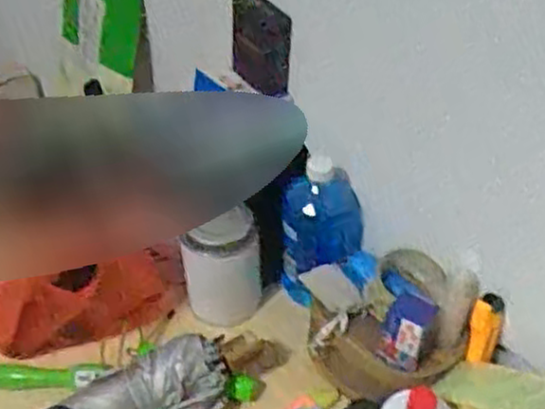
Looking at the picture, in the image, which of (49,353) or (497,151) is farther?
(49,353)

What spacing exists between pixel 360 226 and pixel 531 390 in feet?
0.978

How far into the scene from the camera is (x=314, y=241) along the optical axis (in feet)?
3.196

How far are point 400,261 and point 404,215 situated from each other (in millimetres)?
58

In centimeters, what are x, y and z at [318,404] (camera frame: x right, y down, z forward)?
(5.8, 24.9, 91.9)

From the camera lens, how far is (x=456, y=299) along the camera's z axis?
849mm

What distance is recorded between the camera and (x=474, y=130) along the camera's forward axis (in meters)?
0.874

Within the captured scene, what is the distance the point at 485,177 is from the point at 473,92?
4.21 inches

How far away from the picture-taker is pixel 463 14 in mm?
894

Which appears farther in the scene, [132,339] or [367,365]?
[132,339]

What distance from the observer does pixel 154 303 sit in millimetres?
1054

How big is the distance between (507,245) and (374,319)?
0.600 ft

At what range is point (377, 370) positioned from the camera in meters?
0.881

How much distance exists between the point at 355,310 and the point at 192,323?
0.846ft

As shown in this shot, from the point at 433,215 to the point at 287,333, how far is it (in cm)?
27.7

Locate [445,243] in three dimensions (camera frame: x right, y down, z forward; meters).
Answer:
(0.215, 0.049, 0.922)

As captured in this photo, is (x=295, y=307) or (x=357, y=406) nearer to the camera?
(x=357, y=406)

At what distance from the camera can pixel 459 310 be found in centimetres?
85.1

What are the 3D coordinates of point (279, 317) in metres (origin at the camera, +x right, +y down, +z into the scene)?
(0.010, 0.158, 1.044)

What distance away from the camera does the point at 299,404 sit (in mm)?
919

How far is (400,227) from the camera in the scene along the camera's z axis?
933 mm
